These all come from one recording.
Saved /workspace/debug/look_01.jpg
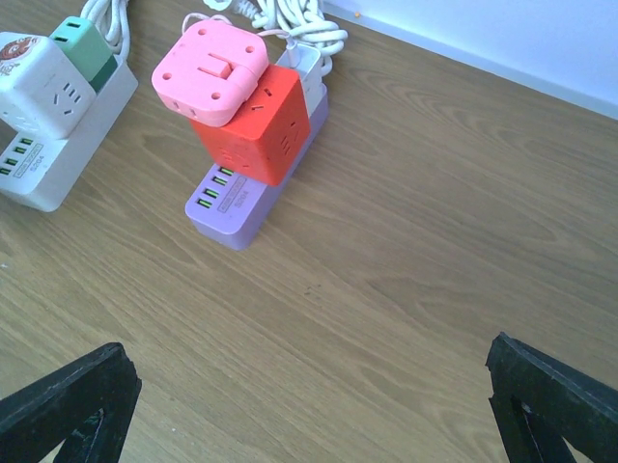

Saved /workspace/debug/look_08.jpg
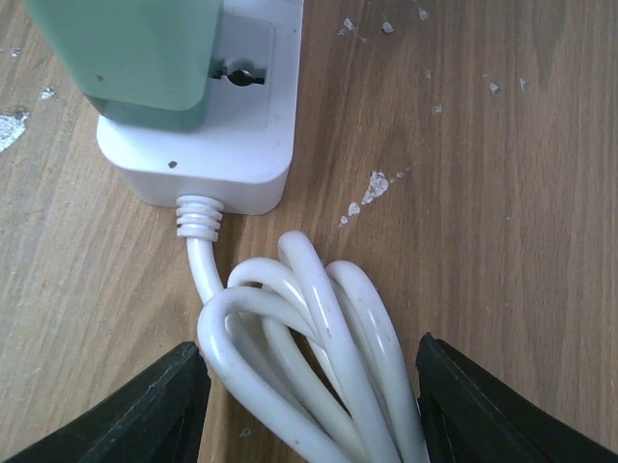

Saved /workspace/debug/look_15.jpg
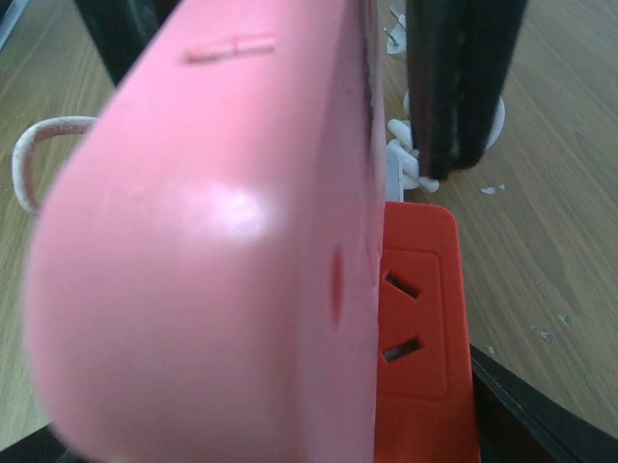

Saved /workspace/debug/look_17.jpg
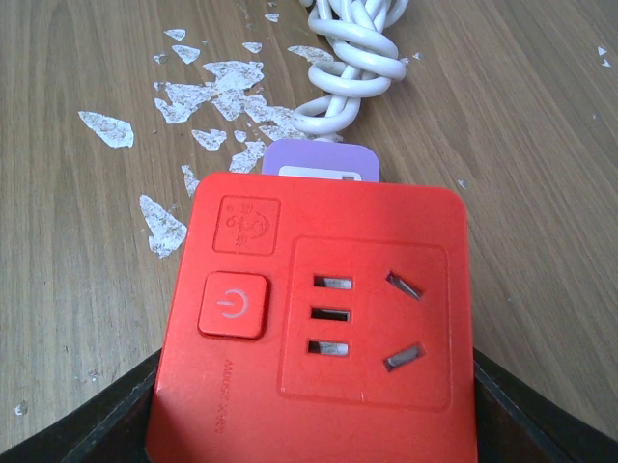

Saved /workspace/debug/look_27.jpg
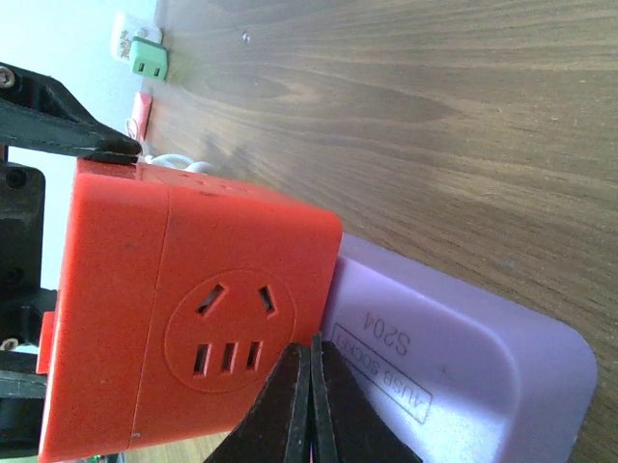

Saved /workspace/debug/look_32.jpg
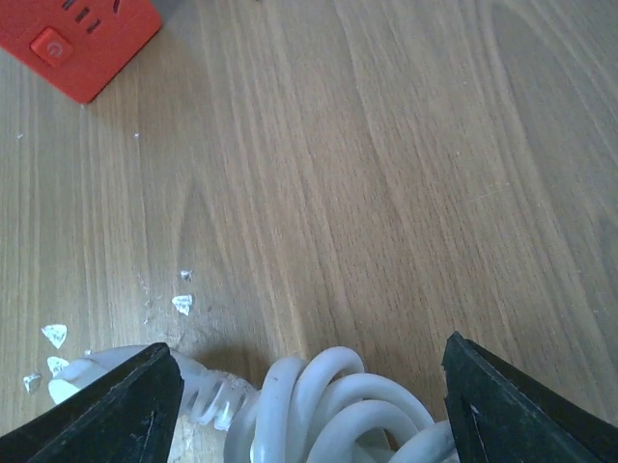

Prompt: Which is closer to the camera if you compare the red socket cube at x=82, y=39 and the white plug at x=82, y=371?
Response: the white plug

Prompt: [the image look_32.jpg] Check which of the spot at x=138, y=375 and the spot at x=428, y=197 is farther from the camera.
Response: the spot at x=428, y=197

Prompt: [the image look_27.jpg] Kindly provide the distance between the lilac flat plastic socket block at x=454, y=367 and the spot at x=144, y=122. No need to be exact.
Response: approximately 56cm

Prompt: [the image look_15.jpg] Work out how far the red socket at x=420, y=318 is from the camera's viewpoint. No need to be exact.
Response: approximately 8cm

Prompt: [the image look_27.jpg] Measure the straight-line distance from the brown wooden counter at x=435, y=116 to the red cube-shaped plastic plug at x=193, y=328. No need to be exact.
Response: approximately 9cm

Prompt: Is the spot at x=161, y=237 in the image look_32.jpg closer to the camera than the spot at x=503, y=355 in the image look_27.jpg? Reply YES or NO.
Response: NO

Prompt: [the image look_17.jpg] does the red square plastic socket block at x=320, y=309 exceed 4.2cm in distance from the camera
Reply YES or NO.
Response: YES

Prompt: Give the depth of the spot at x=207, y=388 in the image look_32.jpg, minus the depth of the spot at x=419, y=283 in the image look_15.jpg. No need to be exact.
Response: 4cm

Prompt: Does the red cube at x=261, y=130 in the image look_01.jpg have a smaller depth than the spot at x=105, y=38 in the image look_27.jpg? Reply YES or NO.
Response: YES

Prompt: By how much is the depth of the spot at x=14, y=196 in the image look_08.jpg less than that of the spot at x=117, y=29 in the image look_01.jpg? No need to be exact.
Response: 27cm

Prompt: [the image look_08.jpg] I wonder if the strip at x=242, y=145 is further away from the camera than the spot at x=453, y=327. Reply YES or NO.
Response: NO

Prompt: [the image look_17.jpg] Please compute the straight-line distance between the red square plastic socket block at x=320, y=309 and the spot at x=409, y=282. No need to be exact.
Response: approximately 2cm

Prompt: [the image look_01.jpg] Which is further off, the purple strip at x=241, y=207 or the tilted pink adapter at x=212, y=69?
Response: the purple strip

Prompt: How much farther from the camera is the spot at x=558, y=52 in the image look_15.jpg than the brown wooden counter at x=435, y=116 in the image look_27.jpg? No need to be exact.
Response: 22cm

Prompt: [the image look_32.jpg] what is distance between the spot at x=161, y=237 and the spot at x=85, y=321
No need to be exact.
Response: approximately 5cm

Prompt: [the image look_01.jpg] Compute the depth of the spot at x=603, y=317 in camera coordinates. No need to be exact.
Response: approximately 26cm

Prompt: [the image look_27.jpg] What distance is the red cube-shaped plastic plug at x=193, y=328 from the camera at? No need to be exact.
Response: approximately 8cm

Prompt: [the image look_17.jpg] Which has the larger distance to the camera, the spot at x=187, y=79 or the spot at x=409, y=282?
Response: the spot at x=187, y=79

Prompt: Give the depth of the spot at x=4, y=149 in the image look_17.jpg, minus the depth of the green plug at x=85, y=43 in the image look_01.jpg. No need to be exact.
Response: -12cm

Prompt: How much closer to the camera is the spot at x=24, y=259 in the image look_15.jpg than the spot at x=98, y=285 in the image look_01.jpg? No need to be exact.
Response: 11cm

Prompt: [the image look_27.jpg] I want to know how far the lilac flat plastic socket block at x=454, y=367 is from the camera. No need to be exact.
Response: approximately 7cm

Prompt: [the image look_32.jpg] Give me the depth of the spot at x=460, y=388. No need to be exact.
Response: approximately 9cm

